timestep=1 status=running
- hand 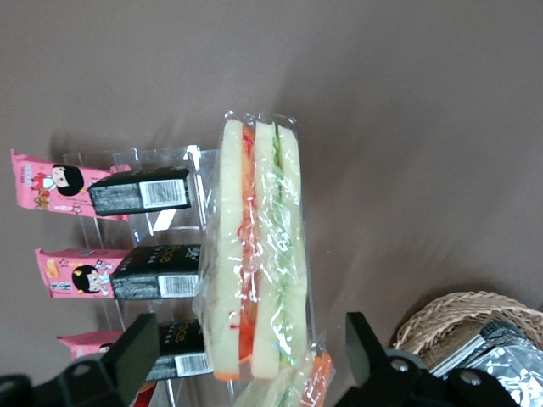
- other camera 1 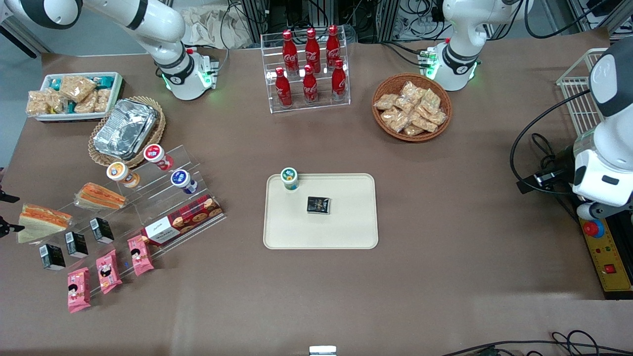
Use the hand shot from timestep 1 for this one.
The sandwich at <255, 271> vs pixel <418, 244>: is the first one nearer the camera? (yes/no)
yes
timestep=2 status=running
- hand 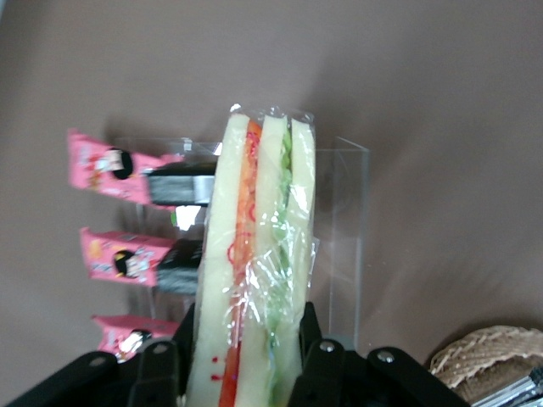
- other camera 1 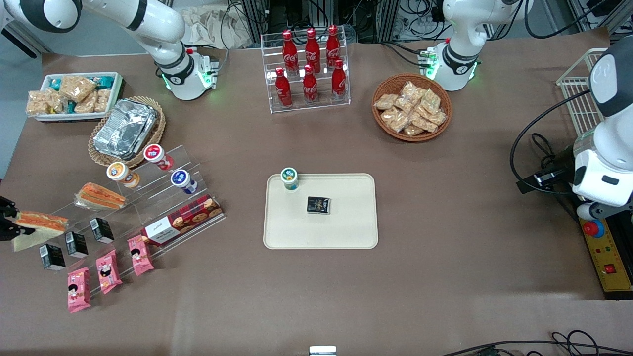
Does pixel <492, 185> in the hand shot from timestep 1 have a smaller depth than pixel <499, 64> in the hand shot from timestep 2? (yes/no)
no
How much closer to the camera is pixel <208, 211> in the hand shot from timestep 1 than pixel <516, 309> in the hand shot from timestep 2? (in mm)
178
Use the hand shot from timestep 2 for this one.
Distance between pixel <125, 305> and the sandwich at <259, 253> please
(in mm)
373
